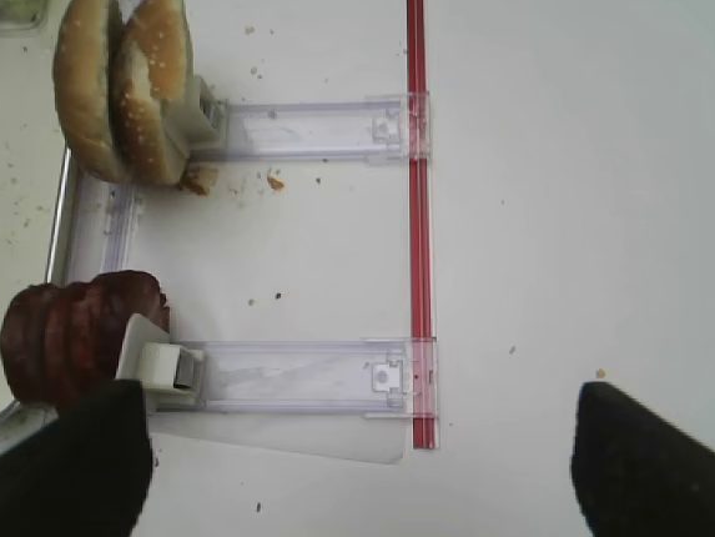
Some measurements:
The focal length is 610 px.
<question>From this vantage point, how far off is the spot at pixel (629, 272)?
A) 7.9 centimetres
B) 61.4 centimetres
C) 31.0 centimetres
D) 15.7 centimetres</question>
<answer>C</answer>
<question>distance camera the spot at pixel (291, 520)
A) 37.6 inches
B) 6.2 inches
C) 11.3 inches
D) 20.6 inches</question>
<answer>C</answer>
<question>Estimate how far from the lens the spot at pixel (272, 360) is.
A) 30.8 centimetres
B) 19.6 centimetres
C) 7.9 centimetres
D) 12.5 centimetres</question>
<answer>A</answer>
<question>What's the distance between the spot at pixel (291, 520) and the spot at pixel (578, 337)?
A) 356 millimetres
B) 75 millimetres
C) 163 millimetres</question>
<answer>C</answer>
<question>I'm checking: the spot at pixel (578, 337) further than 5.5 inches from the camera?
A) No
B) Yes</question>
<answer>B</answer>
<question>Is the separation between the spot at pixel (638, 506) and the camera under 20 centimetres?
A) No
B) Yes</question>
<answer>B</answer>
